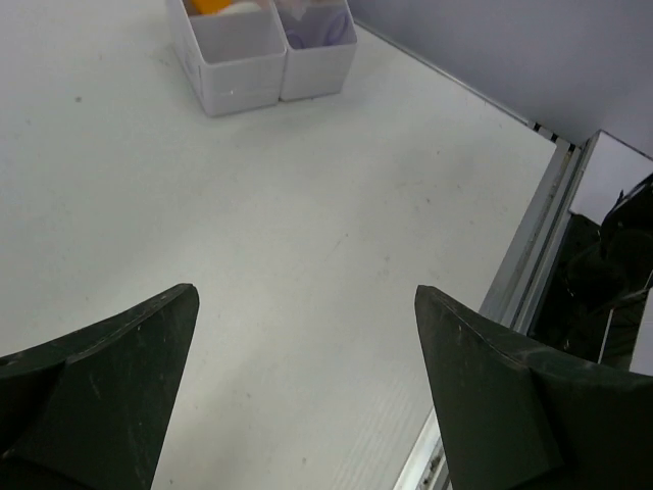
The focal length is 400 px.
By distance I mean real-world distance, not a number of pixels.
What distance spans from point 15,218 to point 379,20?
0.587 metres

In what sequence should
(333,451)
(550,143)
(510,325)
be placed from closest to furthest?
(333,451) → (510,325) → (550,143)

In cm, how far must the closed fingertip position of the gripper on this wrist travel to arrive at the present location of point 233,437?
21.3

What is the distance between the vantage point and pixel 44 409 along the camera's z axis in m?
0.069

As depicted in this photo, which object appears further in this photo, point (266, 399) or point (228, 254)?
point (228, 254)

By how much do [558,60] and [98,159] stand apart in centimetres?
60.6

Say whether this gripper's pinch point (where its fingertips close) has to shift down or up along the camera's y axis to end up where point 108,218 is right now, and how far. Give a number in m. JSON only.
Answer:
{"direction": "up", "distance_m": 0.045}

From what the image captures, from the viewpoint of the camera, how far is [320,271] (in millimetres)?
393

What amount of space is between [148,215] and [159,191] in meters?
0.030

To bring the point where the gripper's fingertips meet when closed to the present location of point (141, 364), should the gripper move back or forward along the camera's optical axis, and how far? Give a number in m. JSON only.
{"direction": "back", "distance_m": 0.045}

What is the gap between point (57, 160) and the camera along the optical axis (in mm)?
394

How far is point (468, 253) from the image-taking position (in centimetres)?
44.1

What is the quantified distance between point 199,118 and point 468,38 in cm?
42.2

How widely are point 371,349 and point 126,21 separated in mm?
508

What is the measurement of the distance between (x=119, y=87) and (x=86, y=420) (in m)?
0.472

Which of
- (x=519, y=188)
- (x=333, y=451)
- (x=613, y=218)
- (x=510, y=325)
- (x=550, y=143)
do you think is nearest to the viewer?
(x=333, y=451)

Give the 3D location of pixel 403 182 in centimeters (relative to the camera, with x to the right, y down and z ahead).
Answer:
(10.0, -7.9, 47.3)

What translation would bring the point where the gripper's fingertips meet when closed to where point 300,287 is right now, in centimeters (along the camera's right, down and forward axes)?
(-1.2, 2.0, 23.1)

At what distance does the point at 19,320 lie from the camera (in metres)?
0.317

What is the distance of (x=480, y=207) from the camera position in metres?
0.478

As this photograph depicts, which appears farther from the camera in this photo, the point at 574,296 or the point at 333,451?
the point at 574,296

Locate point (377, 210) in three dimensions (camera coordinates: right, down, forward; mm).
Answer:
(64, -42, 444)

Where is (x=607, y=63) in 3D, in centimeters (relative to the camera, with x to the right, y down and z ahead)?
(38.6, -24.7, 52.9)

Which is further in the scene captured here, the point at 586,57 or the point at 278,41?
the point at 586,57

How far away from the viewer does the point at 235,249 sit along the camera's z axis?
0.386 m

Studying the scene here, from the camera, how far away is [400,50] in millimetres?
604

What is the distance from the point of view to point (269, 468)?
303 millimetres
